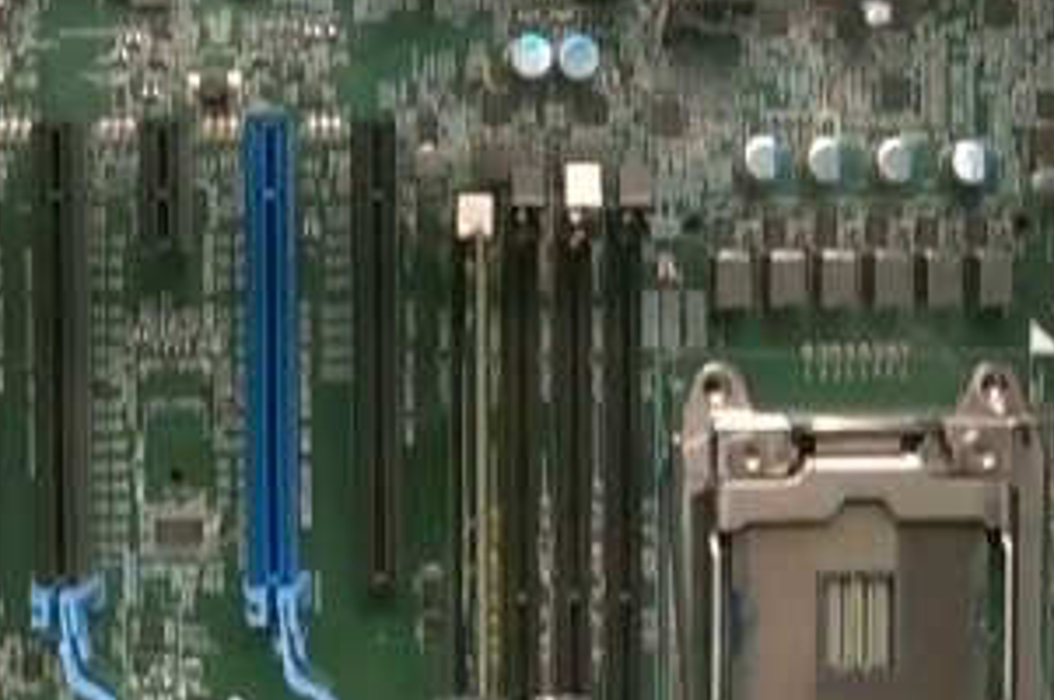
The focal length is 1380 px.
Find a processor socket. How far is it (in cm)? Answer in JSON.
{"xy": [852, 631], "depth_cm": 27.4}
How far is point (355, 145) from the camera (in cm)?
26.4
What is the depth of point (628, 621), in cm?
27.1
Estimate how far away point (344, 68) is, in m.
0.273
